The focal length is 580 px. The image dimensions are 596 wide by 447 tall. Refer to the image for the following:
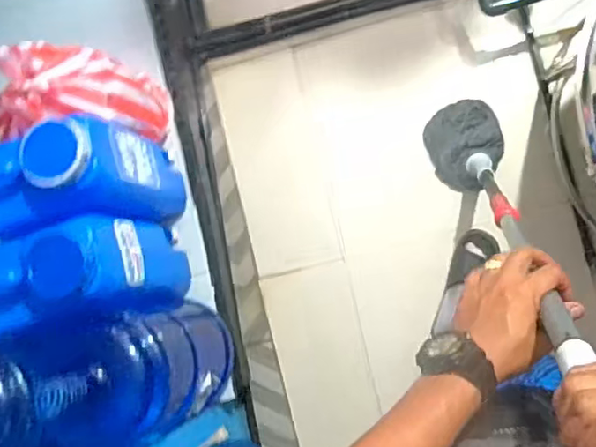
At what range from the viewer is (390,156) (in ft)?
5.298

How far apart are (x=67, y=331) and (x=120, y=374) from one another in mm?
150

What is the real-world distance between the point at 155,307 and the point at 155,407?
20.7cm

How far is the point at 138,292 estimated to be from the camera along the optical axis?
119.0 centimetres

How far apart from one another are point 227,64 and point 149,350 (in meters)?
0.902

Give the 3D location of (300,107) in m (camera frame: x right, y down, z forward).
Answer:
(0.012, -0.330, 1.647)

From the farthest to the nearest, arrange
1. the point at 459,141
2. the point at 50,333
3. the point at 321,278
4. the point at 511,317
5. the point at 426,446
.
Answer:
the point at 321,278, the point at 459,141, the point at 50,333, the point at 511,317, the point at 426,446

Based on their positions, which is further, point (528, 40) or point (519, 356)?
point (528, 40)

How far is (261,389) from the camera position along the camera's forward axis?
1.583 m

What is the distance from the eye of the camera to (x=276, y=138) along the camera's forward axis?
64.46 inches

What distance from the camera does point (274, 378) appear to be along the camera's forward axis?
1.594 metres

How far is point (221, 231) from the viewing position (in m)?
1.566

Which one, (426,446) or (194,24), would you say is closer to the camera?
(426,446)

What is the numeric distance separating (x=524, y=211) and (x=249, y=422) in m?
0.914

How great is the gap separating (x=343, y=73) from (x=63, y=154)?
0.844m

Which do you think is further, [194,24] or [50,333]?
[194,24]

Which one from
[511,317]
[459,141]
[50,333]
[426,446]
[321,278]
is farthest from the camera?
[321,278]

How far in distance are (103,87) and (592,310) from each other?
1308 millimetres

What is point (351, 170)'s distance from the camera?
5.334 feet

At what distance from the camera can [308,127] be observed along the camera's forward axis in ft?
5.372

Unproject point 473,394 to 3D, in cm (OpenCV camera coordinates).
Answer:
(15.4, 14.9, 50.2)

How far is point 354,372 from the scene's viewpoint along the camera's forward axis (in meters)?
1.583

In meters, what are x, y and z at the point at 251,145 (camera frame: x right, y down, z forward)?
(-0.122, -0.221, 1.643)
